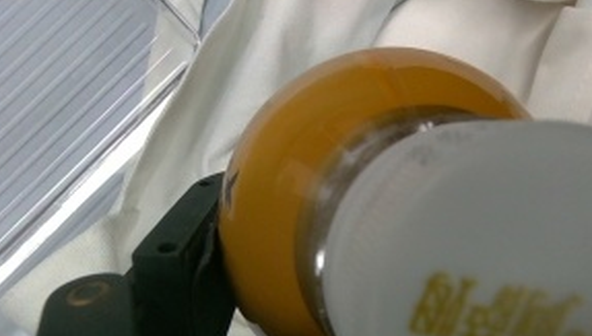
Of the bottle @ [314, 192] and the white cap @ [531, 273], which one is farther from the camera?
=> The bottle
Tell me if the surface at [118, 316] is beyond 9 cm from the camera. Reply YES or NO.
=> NO
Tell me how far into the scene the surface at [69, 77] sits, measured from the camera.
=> 26 cm
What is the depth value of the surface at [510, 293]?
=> 5 cm
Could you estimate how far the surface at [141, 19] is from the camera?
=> 26 cm
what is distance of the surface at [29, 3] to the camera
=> 25 cm
